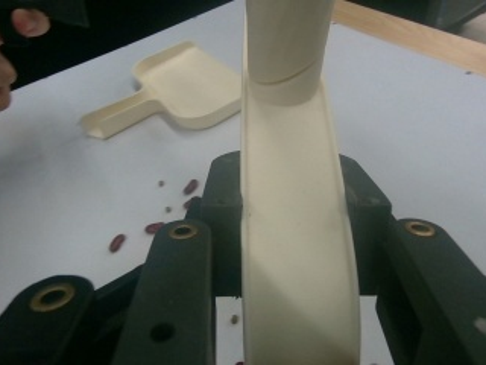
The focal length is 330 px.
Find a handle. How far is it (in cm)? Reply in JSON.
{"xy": [105, 122], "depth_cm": 34.8}
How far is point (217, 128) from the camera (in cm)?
34.6
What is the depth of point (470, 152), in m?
0.277
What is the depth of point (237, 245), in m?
0.079
